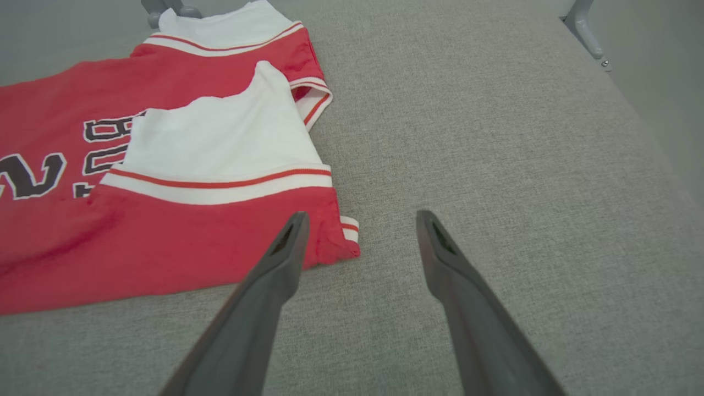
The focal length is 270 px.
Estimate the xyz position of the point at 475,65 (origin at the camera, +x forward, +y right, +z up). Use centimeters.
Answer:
(23.9, 11.2, 11.7)

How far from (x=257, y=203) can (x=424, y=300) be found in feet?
0.373

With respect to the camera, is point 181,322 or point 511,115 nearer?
point 181,322

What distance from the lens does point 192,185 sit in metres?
0.169

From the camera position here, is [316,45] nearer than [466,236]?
No

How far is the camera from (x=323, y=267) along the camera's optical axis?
0.554 ft

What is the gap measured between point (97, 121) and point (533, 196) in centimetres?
34.4

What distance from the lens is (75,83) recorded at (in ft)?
0.784

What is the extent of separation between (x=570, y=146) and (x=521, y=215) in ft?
0.249

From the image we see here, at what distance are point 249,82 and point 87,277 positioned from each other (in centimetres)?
17.6

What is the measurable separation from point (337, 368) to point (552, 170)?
0.196 metres

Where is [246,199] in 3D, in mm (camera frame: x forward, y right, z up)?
(160, -61, -2)

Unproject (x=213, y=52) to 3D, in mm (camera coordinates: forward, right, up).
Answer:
(246, -125, 132)

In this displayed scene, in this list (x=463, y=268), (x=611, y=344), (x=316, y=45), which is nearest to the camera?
(x=463, y=268)

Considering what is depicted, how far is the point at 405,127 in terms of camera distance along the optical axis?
209mm

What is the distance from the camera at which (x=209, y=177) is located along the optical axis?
0.561ft

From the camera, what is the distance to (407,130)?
0.208 meters

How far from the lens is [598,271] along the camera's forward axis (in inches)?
6.52

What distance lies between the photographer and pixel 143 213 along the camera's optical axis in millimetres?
168

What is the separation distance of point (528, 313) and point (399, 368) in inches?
3.27

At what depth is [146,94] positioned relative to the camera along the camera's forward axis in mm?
228

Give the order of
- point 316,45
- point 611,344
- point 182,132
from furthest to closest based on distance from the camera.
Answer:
point 316,45, point 182,132, point 611,344

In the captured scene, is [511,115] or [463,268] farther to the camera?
[511,115]
